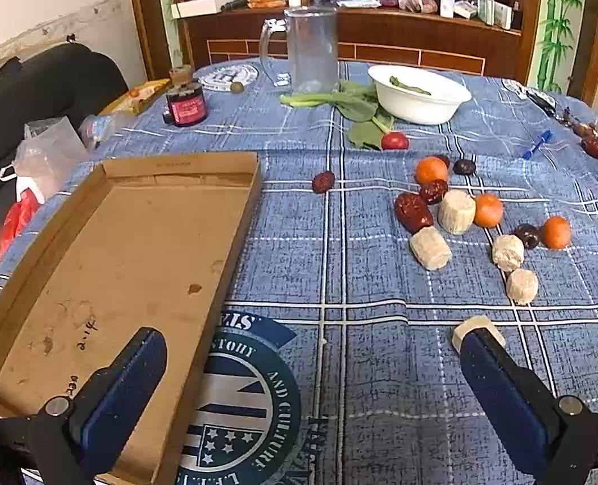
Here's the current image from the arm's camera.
Question: 200 centimetres — is the spot at pixel 111,110 closer than that to the camera?
Answer: Yes

Question: Which is nearer to the camera, would you say: the spot at pixel 524,416 or the spot at pixel 53,367? Tell me briefly.
Answer: I'd say the spot at pixel 524,416.

Question: Between the spot at pixel 159,361 and the spot at pixel 393,201, which is nearer the lens? Tell me briefly.
Answer: That's the spot at pixel 159,361.

